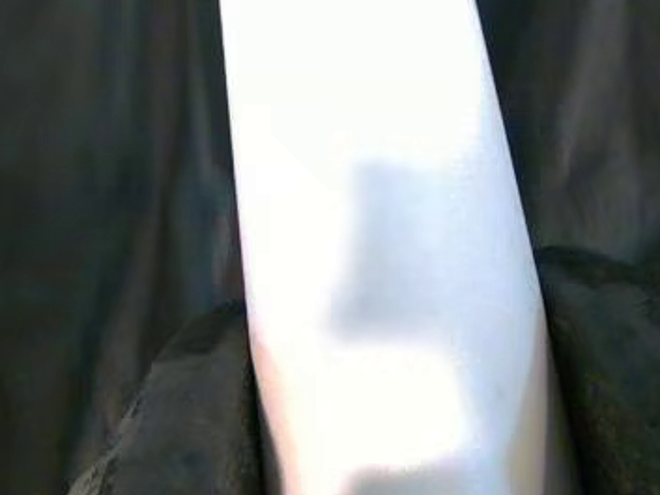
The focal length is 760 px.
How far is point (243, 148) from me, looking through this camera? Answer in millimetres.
approximately 91mm

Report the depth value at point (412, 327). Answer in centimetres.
approximately 7.5cm

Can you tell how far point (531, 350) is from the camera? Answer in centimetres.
approximately 7.7cm

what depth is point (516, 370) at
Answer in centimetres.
approximately 7.6cm

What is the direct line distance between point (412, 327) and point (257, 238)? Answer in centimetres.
approximately 2.1cm

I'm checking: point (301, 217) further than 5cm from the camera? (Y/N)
Y

